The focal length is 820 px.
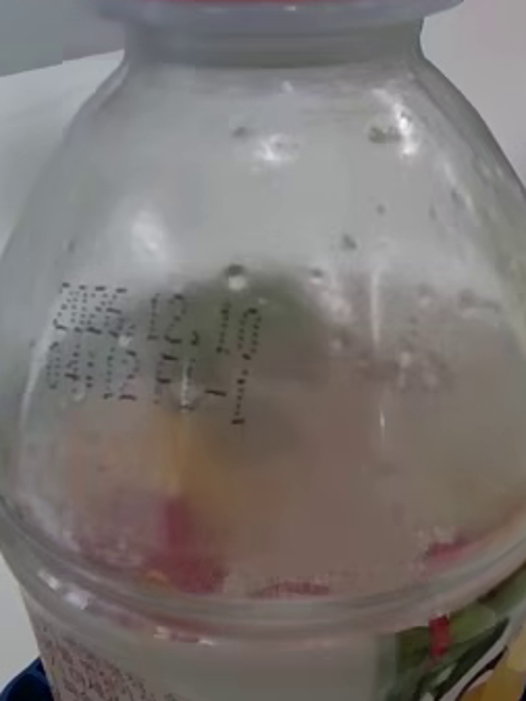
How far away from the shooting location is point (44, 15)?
1.510m

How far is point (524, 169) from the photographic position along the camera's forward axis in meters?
0.538

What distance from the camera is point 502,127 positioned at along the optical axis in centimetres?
60.2

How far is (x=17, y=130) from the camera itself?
72.7 cm

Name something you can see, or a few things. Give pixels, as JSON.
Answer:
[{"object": "bottle", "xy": [285, 477]}]

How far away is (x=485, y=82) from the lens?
2.250 ft

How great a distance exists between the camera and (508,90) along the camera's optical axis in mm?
660

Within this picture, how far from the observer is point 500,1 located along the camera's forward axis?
2.850ft

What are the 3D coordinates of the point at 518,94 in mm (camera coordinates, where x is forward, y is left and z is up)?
(652, -203, 202)

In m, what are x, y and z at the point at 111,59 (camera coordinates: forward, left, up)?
(0.888, 0.160, 0.307)

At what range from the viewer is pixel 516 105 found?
0.632m
